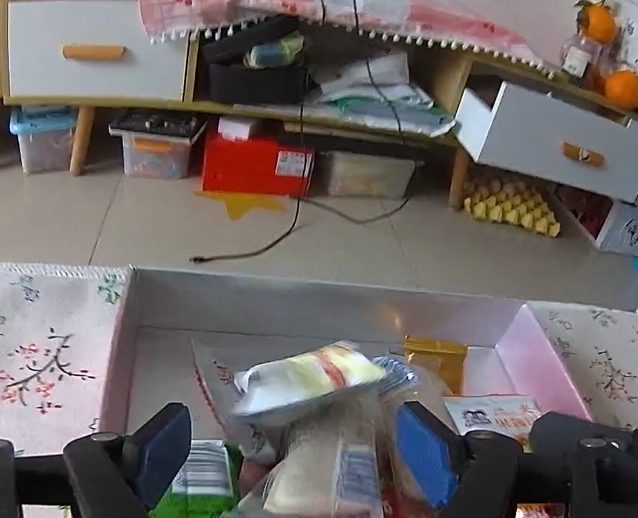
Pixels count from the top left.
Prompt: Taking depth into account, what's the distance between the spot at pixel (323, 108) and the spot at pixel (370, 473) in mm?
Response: 848 millimetres.

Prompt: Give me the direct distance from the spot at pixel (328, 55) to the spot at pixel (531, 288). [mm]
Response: 633 millimetres.

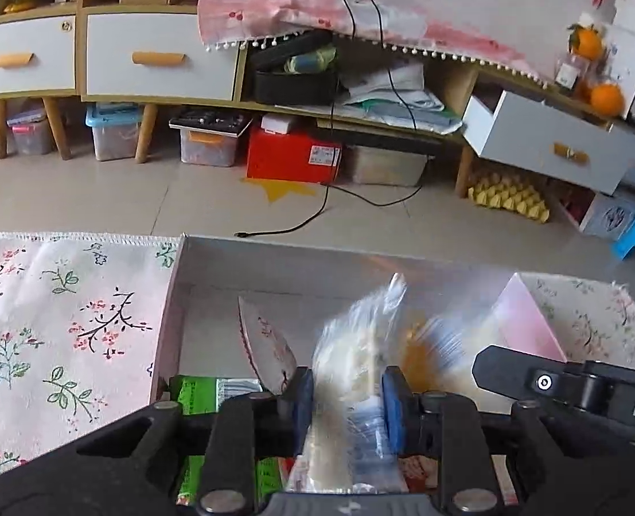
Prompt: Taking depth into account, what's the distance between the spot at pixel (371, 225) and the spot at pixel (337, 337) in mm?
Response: 813 millimetres.

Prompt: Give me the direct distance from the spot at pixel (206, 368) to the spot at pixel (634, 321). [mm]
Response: 415 millimetres.

